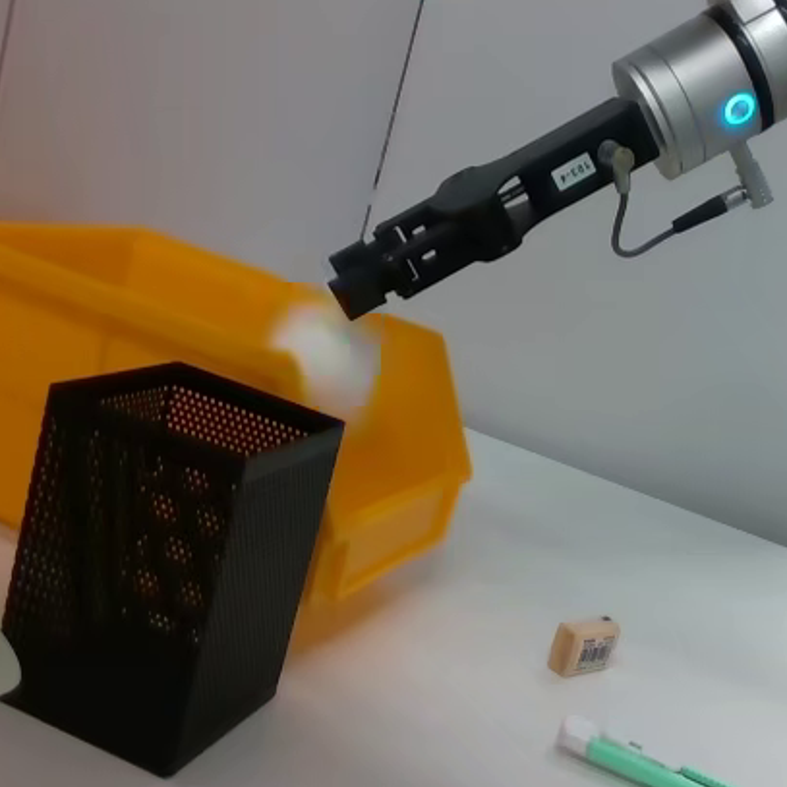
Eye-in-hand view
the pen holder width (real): 0.098 m.
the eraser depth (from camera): 0.527 m.
